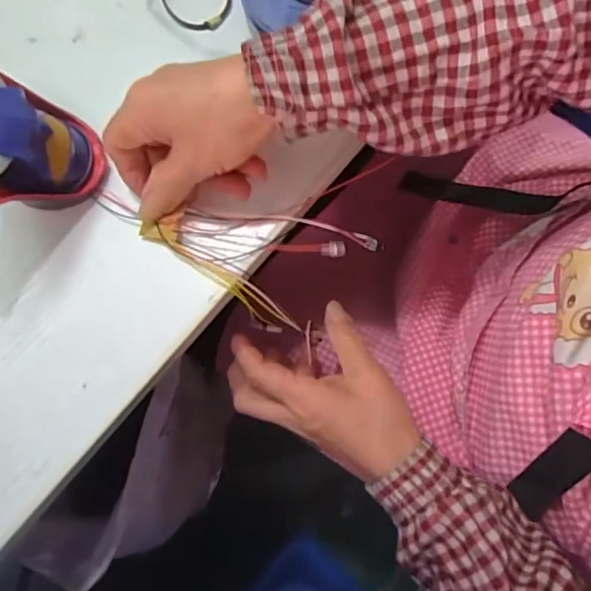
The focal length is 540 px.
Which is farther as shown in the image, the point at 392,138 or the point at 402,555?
the point at 402,555

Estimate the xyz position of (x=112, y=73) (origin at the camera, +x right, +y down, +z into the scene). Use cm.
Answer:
(-12.1, -14.7, 35.1)

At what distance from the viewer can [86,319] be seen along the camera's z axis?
32.8cm

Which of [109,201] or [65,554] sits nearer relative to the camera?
[109,201]

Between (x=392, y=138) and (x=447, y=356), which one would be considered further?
(x=447, y=356)

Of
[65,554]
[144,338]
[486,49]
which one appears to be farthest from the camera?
[65,554]

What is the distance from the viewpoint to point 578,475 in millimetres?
321

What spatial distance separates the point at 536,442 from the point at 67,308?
31.0 centimetres

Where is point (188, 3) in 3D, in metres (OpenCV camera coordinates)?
(-0.073, -0.199, 0.358)

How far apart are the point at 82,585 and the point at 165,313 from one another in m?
0.226

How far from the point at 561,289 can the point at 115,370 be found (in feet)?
0.905

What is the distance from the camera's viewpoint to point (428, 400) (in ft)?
1.448

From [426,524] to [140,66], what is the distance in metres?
0.336

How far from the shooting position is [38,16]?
360 millimetres

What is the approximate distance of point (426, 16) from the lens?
0.248 m

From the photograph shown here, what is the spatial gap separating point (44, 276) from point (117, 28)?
0.572 ft

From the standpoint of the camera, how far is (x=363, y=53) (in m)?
0.254

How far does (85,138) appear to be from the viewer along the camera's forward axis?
33.7cm

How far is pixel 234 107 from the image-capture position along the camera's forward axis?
0.260 metres

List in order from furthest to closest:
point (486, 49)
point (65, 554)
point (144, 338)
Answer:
point (65, 554), point (144, 338), point (486, 49)

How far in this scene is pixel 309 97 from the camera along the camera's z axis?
0.257 m

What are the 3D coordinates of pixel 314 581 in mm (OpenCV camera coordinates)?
(32, 469, 925)

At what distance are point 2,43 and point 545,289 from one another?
15.67 inches
